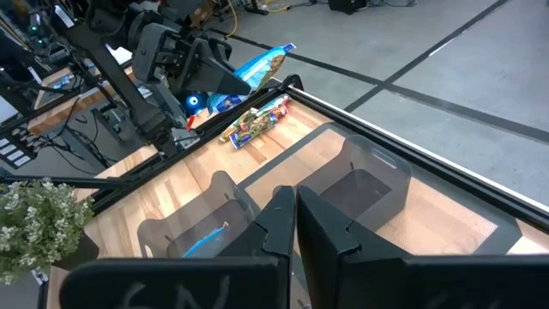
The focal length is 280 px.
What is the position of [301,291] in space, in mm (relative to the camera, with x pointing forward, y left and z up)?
(419, -42, -209)

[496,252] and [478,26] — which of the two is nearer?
[496,252]

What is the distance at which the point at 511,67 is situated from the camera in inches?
73.13

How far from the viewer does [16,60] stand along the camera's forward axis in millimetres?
2048

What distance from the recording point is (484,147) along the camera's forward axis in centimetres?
147.9

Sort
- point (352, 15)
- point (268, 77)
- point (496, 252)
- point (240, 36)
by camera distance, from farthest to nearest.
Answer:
point (240, 36) > point (352, 15) > point (496, 252) > point (268, 77)

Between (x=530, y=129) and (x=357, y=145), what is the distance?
1.552 meters

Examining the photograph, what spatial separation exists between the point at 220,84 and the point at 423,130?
1.681 meters

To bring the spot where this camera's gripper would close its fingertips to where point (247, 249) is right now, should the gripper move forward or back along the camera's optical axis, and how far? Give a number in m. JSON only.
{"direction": "back", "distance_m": 0.048}

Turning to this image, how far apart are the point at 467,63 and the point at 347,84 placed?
859 mm

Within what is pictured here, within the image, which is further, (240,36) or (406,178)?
(240,36)

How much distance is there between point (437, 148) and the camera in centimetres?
156.4

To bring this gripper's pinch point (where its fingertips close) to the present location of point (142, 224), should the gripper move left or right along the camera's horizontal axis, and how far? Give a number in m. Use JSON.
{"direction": "left", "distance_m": 0.253}

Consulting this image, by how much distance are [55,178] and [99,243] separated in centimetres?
17.2

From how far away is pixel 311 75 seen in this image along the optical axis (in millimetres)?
2615

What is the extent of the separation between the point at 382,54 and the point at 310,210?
8.966ft

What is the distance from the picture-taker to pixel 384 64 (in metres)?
2.355

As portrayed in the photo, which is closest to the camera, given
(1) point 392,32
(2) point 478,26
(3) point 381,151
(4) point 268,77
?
(4) point 268,77

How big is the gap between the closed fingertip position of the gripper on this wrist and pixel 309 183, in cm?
40.6

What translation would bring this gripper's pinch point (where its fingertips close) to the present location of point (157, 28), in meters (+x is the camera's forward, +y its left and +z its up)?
(0.149, 0.118, 0.133)

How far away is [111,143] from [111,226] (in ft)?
5.987

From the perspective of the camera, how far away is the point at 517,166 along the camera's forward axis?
1.342m

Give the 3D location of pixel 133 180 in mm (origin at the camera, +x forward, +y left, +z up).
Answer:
(727, 364, -74)

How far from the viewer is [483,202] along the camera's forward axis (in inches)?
16.89

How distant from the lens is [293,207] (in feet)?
0.283

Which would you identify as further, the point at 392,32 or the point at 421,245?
the point at 392,32

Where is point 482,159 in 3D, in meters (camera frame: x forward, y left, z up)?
(1.426, -1.075, -0.036)
